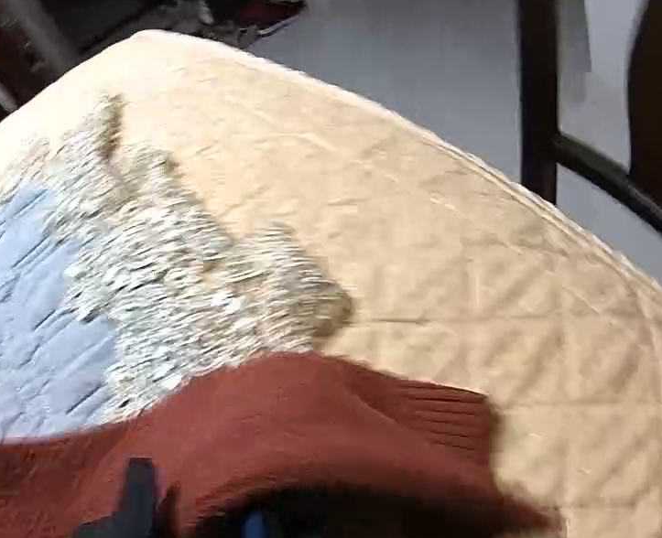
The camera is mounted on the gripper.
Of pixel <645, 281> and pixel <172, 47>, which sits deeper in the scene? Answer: pixel <172, 47>
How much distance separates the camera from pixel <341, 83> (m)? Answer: approximately 1.75 metres
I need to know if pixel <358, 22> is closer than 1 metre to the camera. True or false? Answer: false
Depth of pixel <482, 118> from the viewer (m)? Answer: approximately 1.43 metres
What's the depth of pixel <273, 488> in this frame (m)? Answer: approximately 0.10 metres
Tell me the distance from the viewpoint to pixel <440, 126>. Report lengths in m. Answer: approximately 1.46 metres
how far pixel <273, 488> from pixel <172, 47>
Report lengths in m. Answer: approximately 0.39 metres
